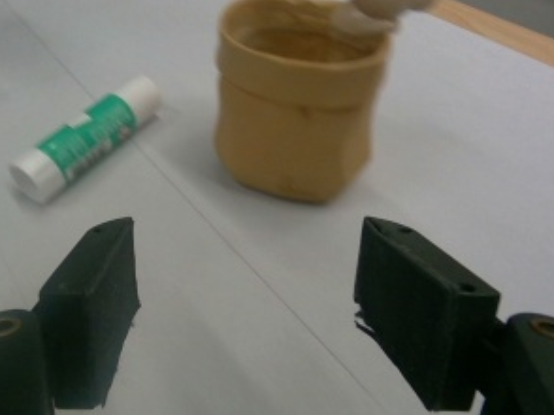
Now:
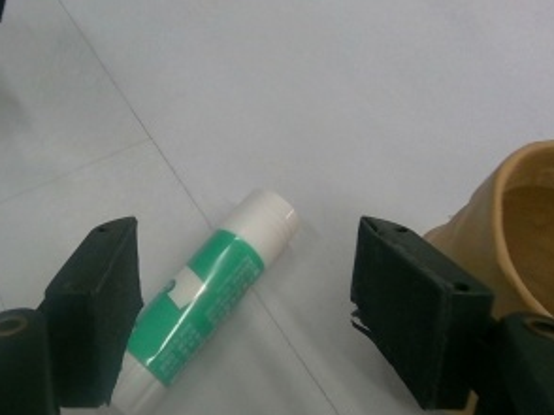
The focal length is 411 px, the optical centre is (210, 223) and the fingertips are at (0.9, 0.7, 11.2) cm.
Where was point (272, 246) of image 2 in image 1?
[143, 109]
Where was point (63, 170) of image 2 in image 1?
[5, 91]
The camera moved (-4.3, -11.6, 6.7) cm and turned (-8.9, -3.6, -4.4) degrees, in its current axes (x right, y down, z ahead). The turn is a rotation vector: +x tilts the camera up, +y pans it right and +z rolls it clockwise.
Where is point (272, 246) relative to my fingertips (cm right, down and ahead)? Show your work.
Match in image 1: (143, 109)
Lens distortion: small
Without the rotation = (143, 109) rotated by (8.9, 3.6, 4.4) degrees = (178, 34)
Disparity in y = 34 - 246 = -212 px
Pixels from centre = 34 - 223 = -189 px
Depth = (focal length · move down - pixels from centre · move ahead) / disparity = (411 · (-11.6) - (-189) · 6.7) / (-212) = (-4767.6 - (-1266.3)) / (-212) = -3501.3 / (-212) = 16.5 cm
Right of the camera = (x - centre x) · depth / focal length = (272 - 210) · 16.5 / 411 = 2.5 cm
Down from the camera = (y - centre y) · depth / focal length = (246 - 223) · 16.5 / 411 = 0.9 cm
Offset = (right, down, depth) - fingertips = (2.5, 0.9, 16.5) - (0.9, 0.7, 11.2) = (1.6, 0.2, 5.3) cm
Is that point where the fingertips would close? no
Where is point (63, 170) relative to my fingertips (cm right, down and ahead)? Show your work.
Match in image 1: (5, 91)
Lens distortion: small
Without the rotation = (5, 91) rotated by (8.9, 3.6, 4.4) degrees = (37, 6)
Disparity in y = 6 - 170 = -164 px
Pixels from centre = 6 - 223 = -217 px
Depth = (focal length · move down - pixels from centre · move ahead) / disparity = (411 · (-11.6) - (-217) · 6.7) / (-164) = (-4767.6 - (-1453.9)) / (-164) = -3313.7 / (-164) = 20.2 cm
Right of the camera = (x - centre x) · depth / focal length = (63 - 210) · 20.2 / 411 = -7.2 cm
Down from the camera = (y - centre y) · depth / focal length = (170 - 223) · 20.2 / 411 = -2.6 cm
Offset = (right, down, depth) - fingertips = (-7.2, -2.6, 20.2) - (0.9, 0.7, 11.2) = (-8.1, -3.3, 9.0) cm
Is that point where the fingertips would close? no
